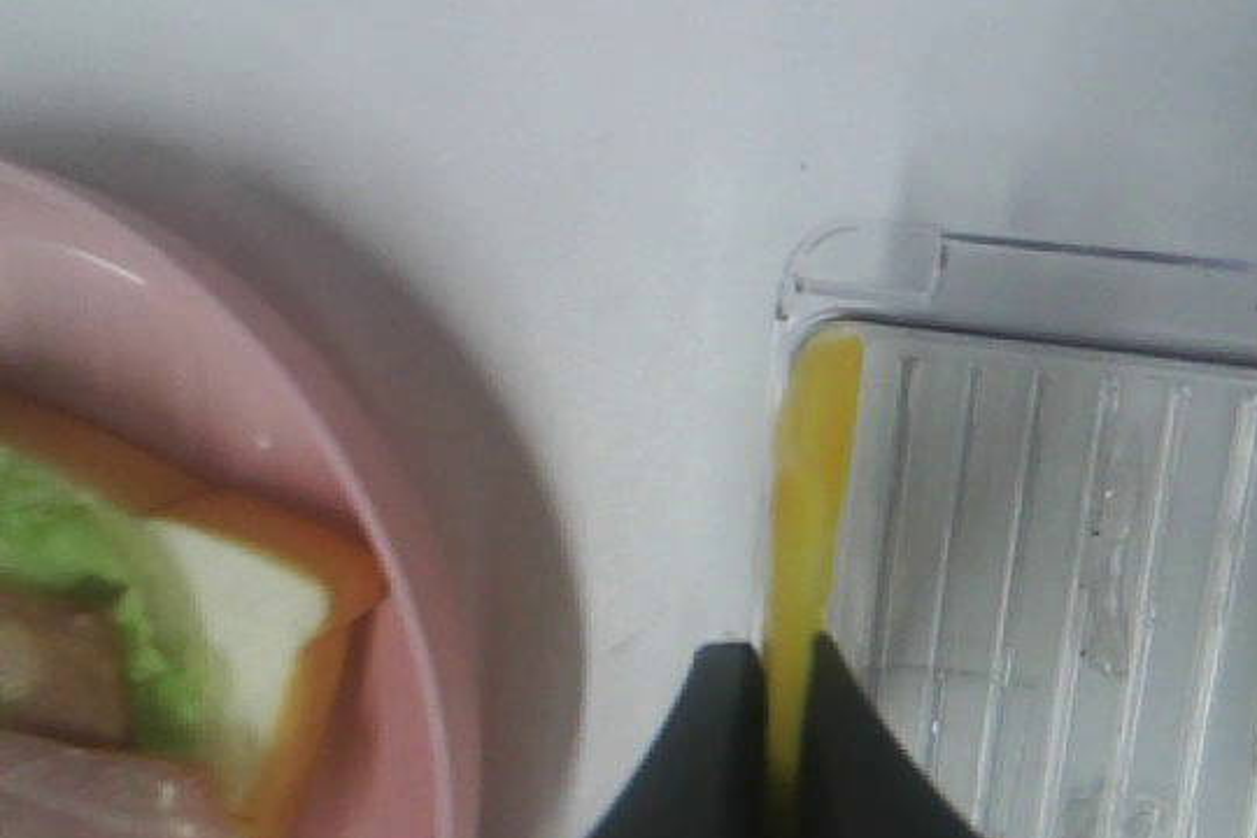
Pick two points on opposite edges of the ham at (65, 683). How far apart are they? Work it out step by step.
Real size: about 2.4 cm
Edges: (65, 601), (65, 736)
Apparent size = 736 - 601 = 135 px
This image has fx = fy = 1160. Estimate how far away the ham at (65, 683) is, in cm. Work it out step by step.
Distance from the camera = focal length * real size / apparent size = 1160 * 2.4 / 135 = 20.6 cm
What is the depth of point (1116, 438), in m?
0.198
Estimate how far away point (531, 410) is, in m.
0.215
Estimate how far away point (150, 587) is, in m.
0.200
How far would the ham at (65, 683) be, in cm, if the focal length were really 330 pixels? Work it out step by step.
Distance from the camera = focal length * real size / apparent size = 330 * 2.4 / 135 = 5.9 cm
